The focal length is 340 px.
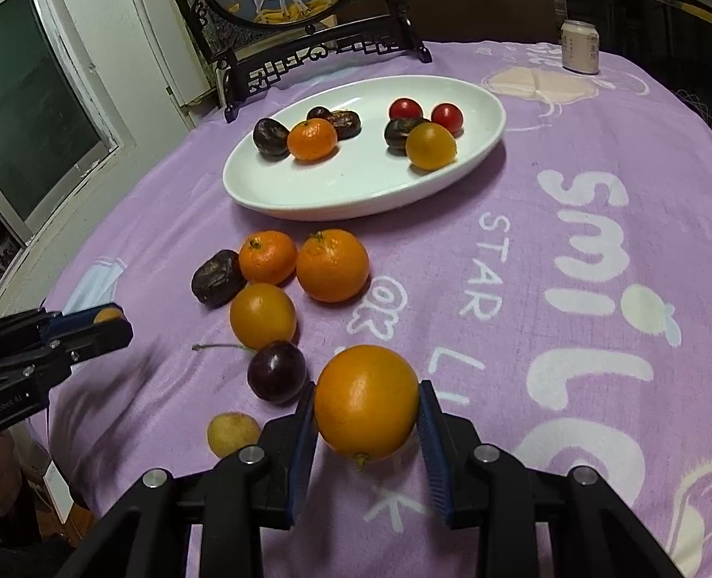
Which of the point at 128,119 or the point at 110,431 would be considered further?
the point at 128,119

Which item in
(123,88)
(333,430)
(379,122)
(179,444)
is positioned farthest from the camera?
(123,88)

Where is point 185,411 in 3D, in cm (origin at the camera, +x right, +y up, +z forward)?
(-9.9, -6.9, 16.7)

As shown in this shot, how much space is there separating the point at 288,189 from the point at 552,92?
339mm

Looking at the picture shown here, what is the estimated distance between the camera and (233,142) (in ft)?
1.446

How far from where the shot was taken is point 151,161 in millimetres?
1182

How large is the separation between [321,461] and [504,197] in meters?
0.200

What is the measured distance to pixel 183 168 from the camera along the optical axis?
16.81 inches

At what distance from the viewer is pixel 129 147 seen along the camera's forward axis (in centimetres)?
109.6

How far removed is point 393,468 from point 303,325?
0.094m

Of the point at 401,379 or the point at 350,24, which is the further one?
the point at 350,24

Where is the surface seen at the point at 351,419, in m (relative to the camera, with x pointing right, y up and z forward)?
(-0.001, -0.038, 0.094)

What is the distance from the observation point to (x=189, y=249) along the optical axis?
0.271m

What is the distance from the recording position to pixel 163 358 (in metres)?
0.198

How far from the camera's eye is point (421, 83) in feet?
1.045

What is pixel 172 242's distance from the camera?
0.281 meters
